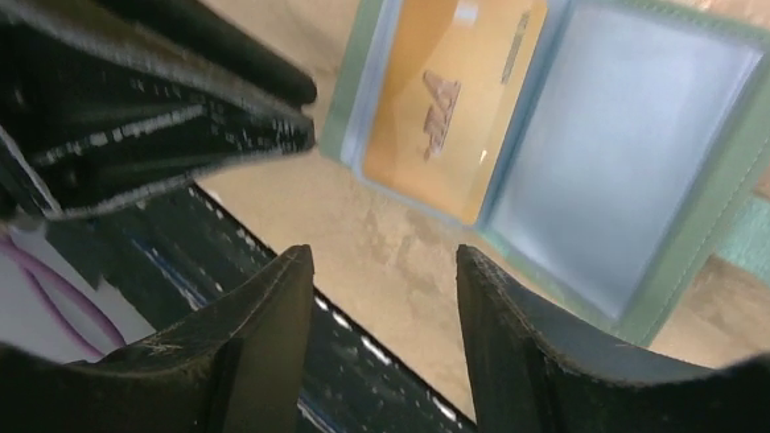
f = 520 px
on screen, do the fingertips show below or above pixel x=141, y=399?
The fingertips appear above pixel x=141, y=399 in the image.

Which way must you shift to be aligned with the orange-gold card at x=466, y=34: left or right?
It's right for the orange-gold card at x=466, y=34.

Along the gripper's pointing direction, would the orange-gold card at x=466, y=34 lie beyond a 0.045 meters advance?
Yes

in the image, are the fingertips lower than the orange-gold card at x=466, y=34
Yes.

